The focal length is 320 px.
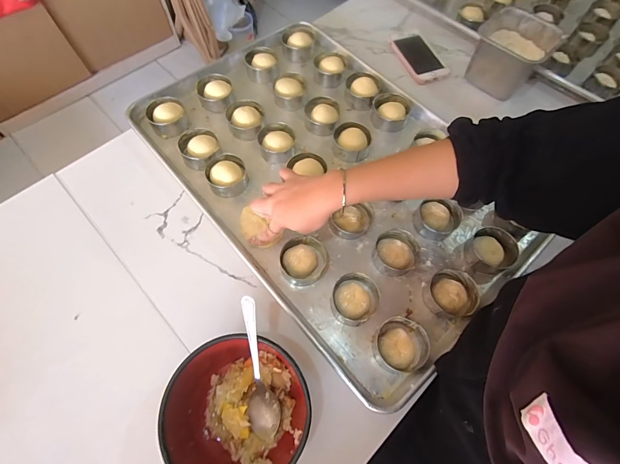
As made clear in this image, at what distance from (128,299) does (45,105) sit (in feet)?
5.392

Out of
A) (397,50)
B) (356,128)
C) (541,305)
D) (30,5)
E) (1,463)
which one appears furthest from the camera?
(30,5)

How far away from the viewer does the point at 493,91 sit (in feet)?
1.920

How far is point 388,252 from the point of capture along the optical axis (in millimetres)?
446

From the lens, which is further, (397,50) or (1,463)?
(397,50)

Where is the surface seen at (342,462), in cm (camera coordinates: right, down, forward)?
(3.6, 25.9, 36.2)

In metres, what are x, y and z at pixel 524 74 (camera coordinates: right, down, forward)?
(0.351, -0.258, 0.531)

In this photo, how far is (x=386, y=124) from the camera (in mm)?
556

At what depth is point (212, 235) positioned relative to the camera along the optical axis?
0.473 metres

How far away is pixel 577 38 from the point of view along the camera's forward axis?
61.6 centimetres

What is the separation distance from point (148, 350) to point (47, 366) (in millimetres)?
121

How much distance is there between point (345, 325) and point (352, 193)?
0.577ft

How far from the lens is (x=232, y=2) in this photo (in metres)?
1.659

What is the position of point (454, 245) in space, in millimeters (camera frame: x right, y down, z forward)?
(210, 20, 470)

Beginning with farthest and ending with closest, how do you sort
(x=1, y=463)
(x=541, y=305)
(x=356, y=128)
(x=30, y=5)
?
1. (x=30, y=5)
2. (x=356, y=128)
3. (x=1, y=463)
4. (x=541, y=305)

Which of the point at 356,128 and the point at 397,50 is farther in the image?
the point at 397,50

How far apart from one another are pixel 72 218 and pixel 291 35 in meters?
0.495

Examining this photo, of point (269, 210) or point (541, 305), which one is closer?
point (541, 305)

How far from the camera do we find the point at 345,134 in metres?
0.523

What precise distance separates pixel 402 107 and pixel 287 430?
502 millimetres

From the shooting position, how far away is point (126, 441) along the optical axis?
36.5cm

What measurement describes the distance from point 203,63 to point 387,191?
76.52 inches

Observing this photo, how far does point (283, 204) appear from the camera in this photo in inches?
15.62
